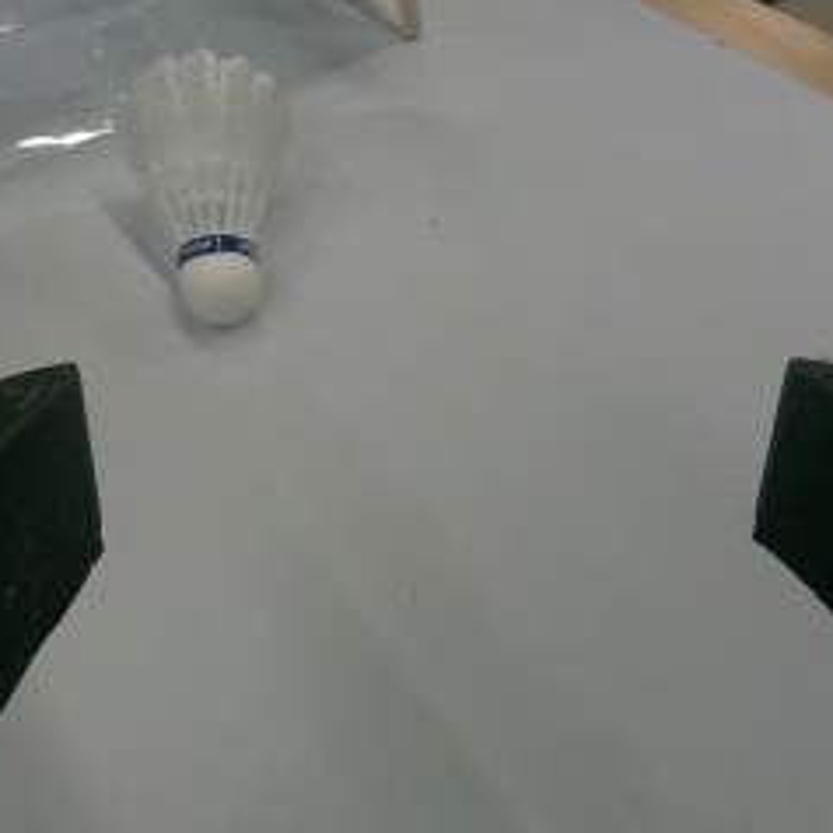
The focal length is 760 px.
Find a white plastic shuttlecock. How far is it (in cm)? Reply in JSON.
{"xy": [201, 138], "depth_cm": 24.0}
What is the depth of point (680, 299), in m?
0.264
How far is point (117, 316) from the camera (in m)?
0.251
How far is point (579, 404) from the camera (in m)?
0.235
